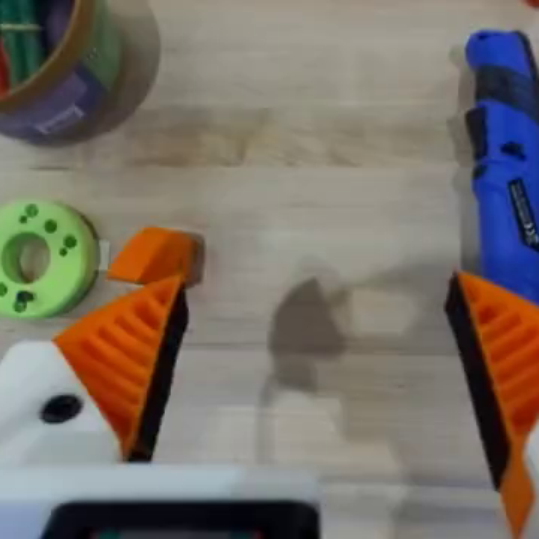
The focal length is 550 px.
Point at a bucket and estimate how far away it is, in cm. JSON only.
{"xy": [38, 114], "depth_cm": 35.8}
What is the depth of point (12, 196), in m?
0.42
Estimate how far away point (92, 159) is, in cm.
42.1
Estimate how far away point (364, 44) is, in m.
0.41
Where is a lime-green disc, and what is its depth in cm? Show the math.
Location: (27, 222)
Edges: (34, 201), (34, 318)
Span in the image = 318 − 201 = 117 px
Real span ≈ 8.6 cm
Depth = focal length × real span / span in the image = 550 × 8.6 / 117 = 40.4 cm
